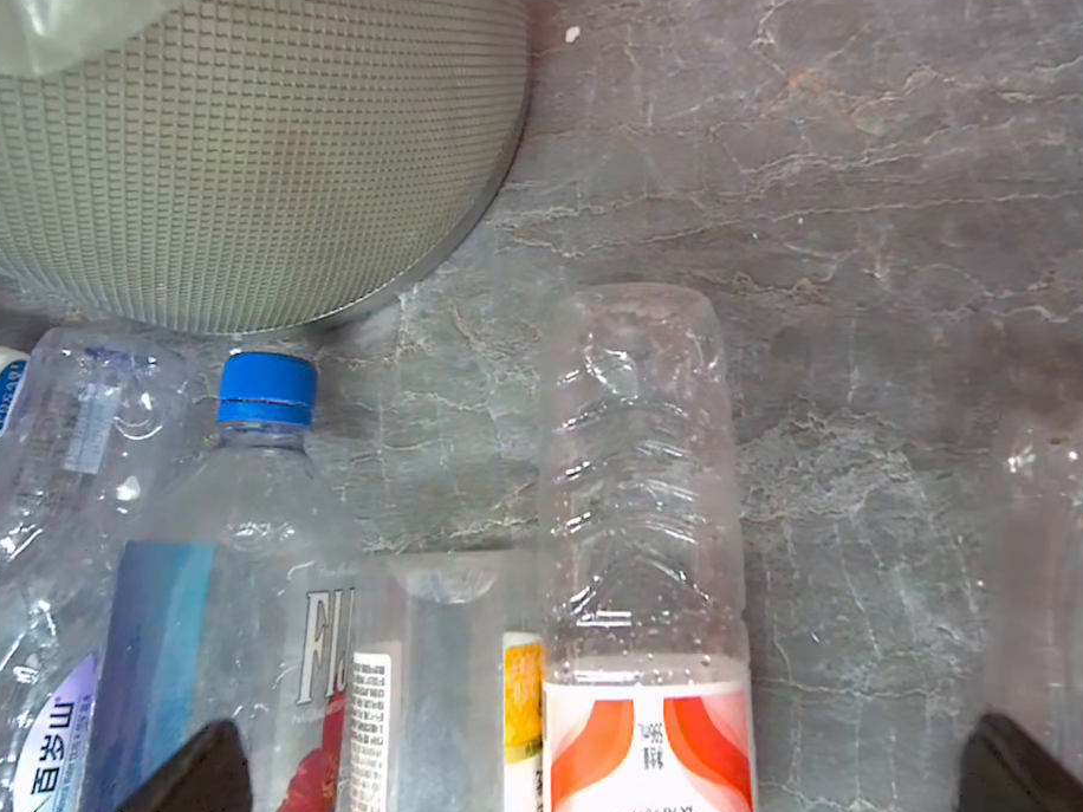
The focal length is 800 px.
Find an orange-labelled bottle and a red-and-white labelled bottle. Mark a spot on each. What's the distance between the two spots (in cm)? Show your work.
Orange-labelled bottle: pixel (446, 790), depth ≈ 21.9 cm
Red-and-white labelled bottle: pixel (644, 767), depth ≈ 20.8 cm
Difference in the image plane ≈ 5.5 cm
Depth difference = 21.9 − 20.8 = 1.1 cm
Straight-line distance = √(difference in the image plane² + depth difference²) = √(5.5² + 1.1²) = 5.6 cm
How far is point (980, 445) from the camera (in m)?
0.280
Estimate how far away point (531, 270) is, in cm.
31.0
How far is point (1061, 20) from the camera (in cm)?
31.8
